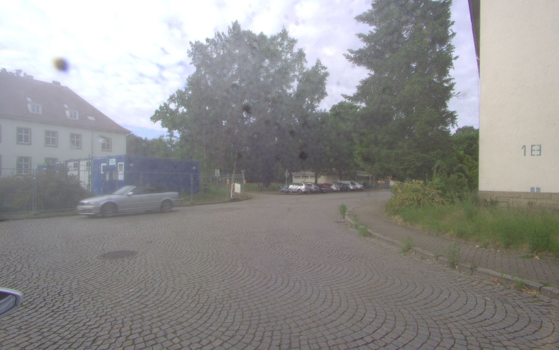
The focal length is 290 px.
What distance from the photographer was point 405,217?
34.1 ft

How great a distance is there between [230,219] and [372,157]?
9.18m

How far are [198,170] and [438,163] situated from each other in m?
17.6

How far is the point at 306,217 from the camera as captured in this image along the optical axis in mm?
13067

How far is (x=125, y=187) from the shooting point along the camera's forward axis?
18958 millimetres

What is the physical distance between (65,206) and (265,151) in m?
25.4

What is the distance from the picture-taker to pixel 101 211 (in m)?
11.9

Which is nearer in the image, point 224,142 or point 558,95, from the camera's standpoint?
point 558,95

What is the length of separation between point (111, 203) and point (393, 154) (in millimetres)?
13553

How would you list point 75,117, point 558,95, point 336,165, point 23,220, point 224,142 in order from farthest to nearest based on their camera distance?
point 336,165, point 75,117, point 224,142, point 558,95, point 23,220

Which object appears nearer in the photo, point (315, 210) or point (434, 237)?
point (434, 237)

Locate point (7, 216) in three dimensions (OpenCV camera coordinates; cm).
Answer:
(-1122, 167, 1191)

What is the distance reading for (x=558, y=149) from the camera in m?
12.3

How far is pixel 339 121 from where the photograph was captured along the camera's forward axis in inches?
2353

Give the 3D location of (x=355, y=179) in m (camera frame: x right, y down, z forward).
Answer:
(18.65, 0.98, 70.81)

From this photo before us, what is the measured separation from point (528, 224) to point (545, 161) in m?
7.82

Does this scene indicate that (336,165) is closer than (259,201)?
No

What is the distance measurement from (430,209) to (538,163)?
649 cm

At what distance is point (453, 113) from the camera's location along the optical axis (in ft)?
59.2

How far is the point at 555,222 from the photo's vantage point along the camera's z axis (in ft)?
22.4

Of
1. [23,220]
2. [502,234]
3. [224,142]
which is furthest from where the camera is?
[224,142]

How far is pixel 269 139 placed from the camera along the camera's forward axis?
37.9 metres

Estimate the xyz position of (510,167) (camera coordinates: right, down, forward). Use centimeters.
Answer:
(1058, -34, 1322)
